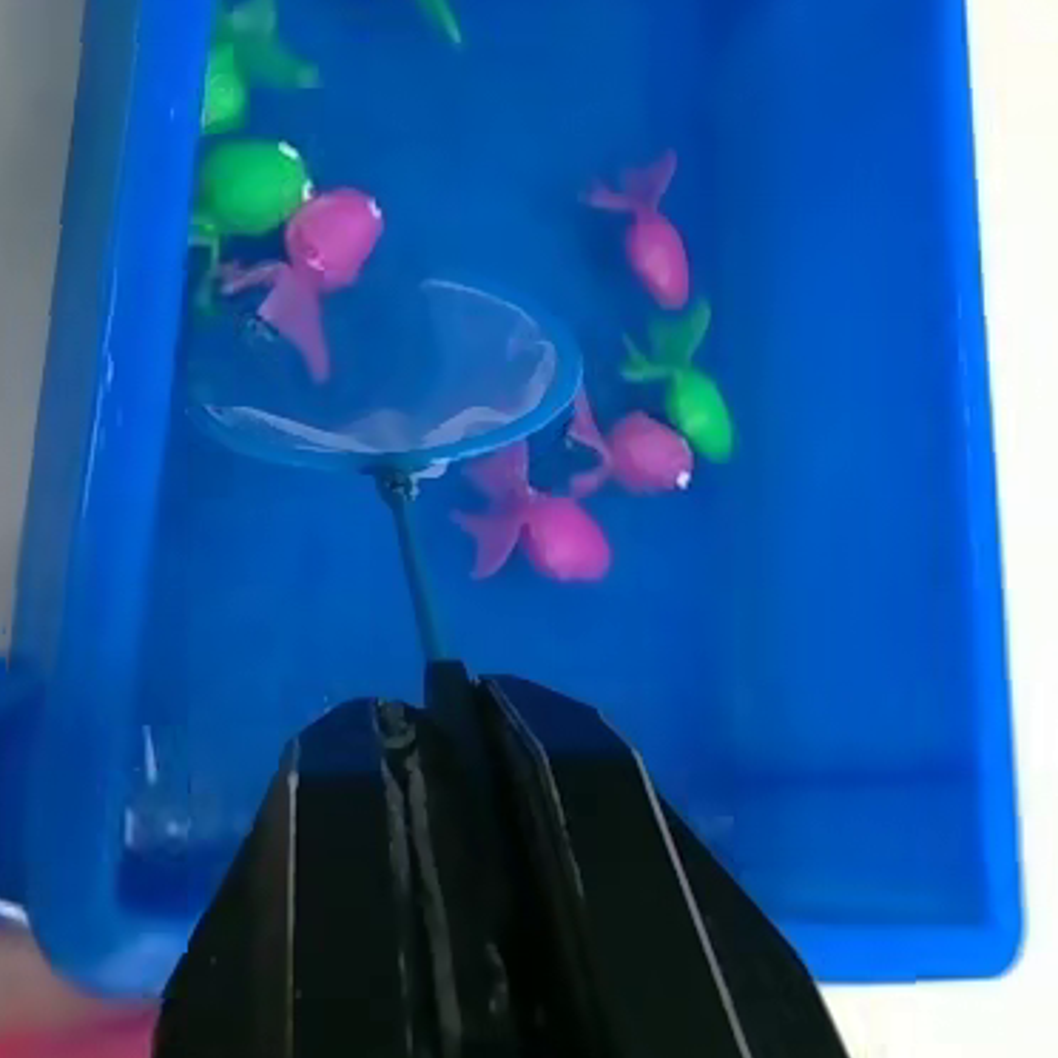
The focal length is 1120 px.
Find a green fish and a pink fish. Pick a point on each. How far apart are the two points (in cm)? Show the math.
Green fish: at (695, 399), depth ~ 25.0 cm
Pink fish: at (658, 251), depth ~ 25.4 cm
Difference in the image plane ~ 3.6 cm
Depth difference = 25.4 - 25.0 = 0.4 cm
Straight-line distance = sqrt(difference in the image plane**2 + depth difference**2) = sqrt(3.6**2 + 0.4**2) = 3.6 cm
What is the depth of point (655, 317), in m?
0.254
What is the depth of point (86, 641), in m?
0.126
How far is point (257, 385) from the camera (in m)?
0.202
